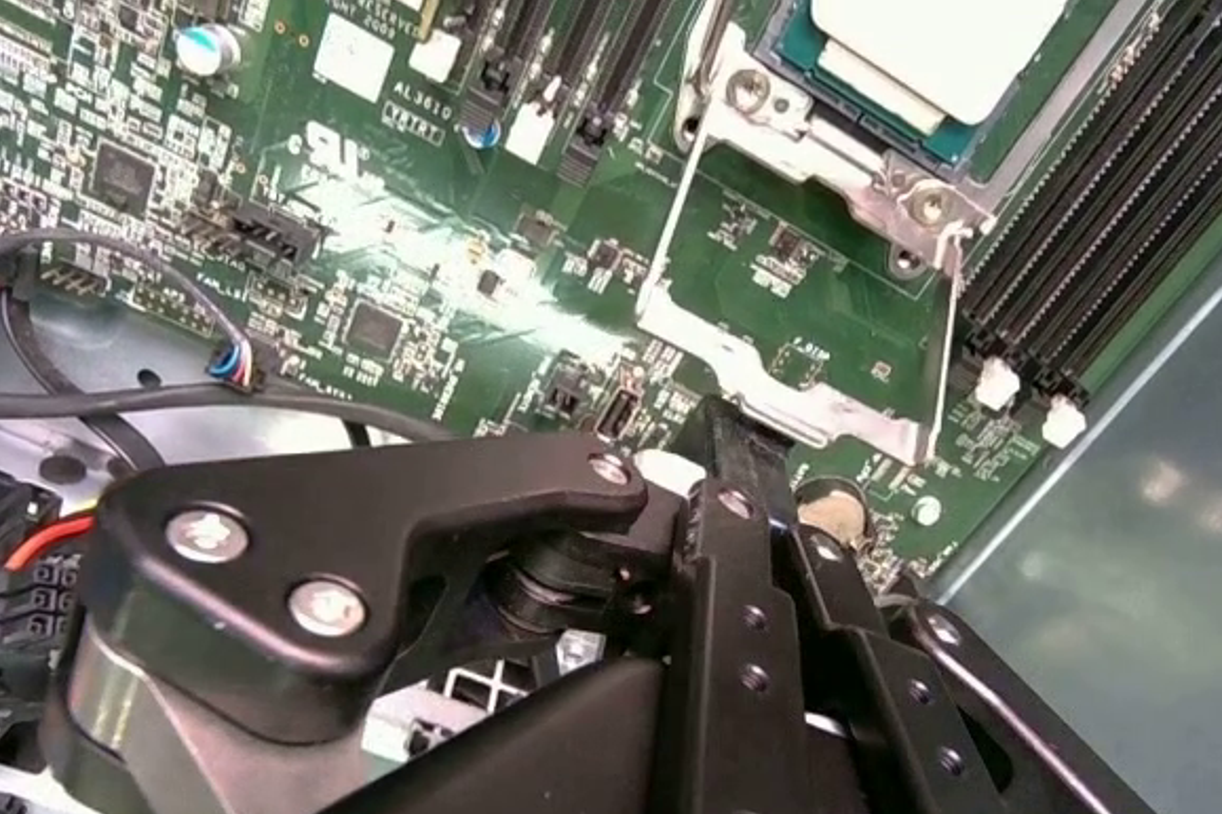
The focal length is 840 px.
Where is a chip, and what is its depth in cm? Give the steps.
Location: (125, 178)
Endpoints: (112, 205), (132, 151)
Size in the image = sqrt((132 - 112)**2 + (205 - 151)**2) = 58 px
True size ~ 1.2 cm
Distance from the camera = focal length * true size / size in the image = 840 * 1.2 / 58 = 17.4 cm
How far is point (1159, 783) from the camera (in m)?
0.153
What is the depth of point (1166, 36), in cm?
16.6
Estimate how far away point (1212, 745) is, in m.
0.147
